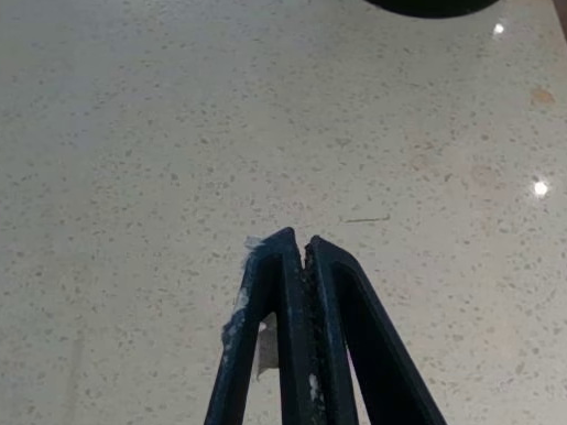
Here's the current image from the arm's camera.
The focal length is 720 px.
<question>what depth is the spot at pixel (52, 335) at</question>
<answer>36.2 cm</answer>
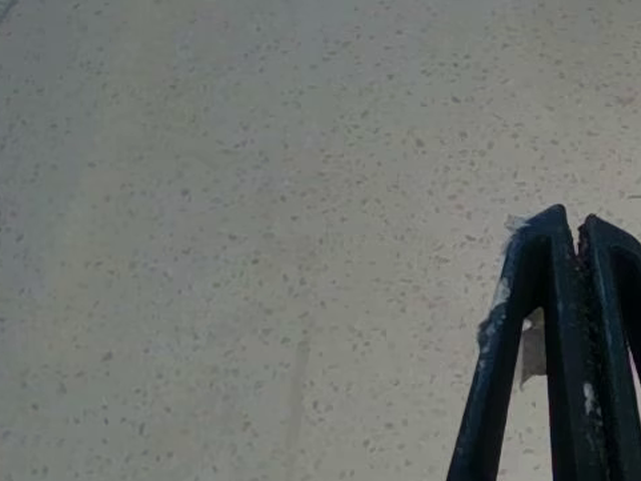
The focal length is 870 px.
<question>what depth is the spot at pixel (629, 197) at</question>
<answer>38.9 cm</answer>
